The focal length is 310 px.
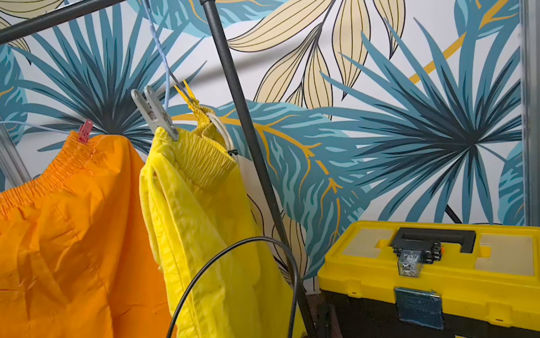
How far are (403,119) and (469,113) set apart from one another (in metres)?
0.128

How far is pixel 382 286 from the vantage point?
18.16 inches

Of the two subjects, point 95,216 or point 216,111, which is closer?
point 95,216

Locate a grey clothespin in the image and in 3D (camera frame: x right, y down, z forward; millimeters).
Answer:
[153, 111], at (-111, -50, 328)

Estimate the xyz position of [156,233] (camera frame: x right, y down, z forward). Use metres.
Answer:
(-0.097, 0.053, 0.284)

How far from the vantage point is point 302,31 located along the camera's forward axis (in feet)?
2.131

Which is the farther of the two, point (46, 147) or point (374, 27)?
point (46, 147)

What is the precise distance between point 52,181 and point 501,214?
2.834ft

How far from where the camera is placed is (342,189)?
70.5 cm

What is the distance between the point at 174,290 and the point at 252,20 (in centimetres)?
54.9

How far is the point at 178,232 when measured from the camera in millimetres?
279

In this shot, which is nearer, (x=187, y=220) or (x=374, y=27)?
(x=187, y=220)

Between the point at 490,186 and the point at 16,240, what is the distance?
0.851m

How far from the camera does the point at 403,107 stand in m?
0.626

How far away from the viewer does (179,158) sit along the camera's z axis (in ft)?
1.099

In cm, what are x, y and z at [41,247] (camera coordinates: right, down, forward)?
(-34.9, 11.6, 52.4)

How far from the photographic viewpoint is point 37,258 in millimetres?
524

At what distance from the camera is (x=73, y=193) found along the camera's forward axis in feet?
1.866
